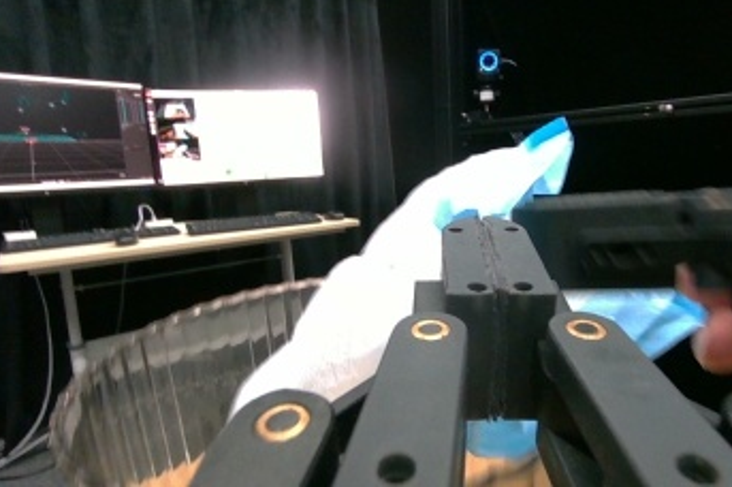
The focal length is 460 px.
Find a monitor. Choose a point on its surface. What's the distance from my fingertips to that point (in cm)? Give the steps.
Where the fingertips would meet: at (476, 259), depth ≈ 11.2 cm
Monitor: at (65, 124), depth ≈ 142.3 cm
Forward = object depth − fingertip depth = 142.3 − 11.2 = 131.1 cm
Right of the fingertips ≈ -115.2 cm
Down from the fingertips ≈ -33.8 cm
Straight-line distance = √(forward² + right² + down²) = √(131.1² + (-115.2)² + (-33.8)²) = 177.8 cm
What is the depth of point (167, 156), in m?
1.619
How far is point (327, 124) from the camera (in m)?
2.211
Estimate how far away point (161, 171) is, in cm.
161.6
